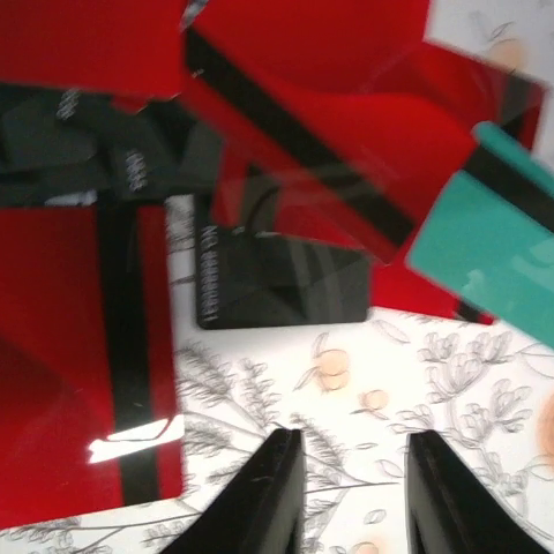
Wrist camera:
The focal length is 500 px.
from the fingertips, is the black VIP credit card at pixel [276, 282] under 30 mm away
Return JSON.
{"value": false}
